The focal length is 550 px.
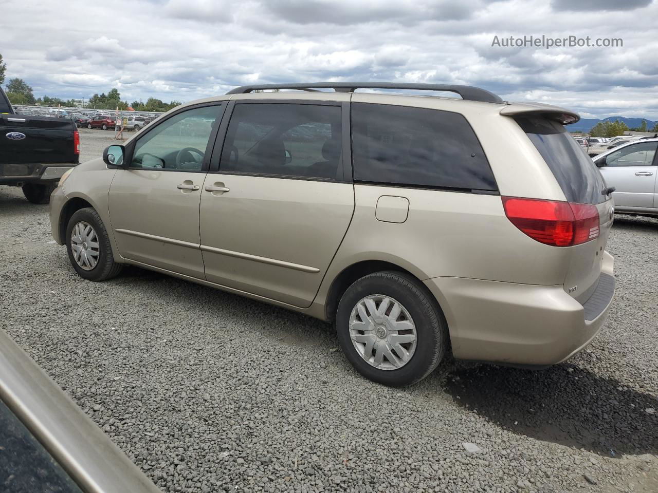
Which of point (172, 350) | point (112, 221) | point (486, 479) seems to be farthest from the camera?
point (112, 221)

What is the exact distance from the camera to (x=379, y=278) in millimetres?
3305

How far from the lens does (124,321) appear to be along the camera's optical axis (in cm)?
424

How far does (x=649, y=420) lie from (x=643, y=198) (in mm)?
7602

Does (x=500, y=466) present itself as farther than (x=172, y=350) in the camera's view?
No

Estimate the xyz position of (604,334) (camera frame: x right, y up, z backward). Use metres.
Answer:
(2.23, -0.71, -4.45)

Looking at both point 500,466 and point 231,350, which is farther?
point 231,350

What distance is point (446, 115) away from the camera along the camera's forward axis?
3225mm

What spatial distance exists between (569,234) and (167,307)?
318 cm

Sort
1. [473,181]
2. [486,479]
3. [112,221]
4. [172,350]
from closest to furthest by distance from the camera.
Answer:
[486,479]
[473,181]
[172,350]
[112,221]

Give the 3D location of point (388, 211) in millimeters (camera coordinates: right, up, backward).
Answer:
(352, 206, -3260)

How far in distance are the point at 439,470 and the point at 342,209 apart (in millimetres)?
1591

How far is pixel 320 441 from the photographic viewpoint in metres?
2.80

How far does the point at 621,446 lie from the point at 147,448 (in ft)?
7.97

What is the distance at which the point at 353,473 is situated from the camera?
8.40 feet

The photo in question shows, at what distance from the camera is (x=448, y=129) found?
126 inches

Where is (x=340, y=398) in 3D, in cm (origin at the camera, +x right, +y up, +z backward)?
(7, -90, -325)

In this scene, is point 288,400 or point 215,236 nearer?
point 288,400

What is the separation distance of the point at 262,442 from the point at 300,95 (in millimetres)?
2378

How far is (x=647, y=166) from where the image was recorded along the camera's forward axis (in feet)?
31.8

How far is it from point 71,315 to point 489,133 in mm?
3355

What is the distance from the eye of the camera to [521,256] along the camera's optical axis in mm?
2859

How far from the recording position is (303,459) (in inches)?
104
